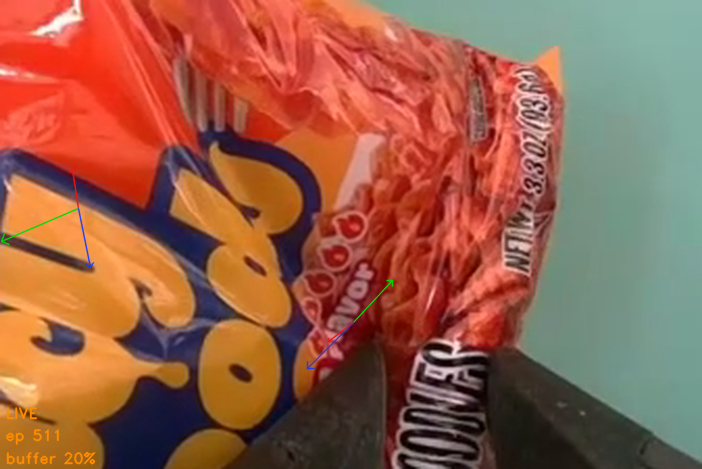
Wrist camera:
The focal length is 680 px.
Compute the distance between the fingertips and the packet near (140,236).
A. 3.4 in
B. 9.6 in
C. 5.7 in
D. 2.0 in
D
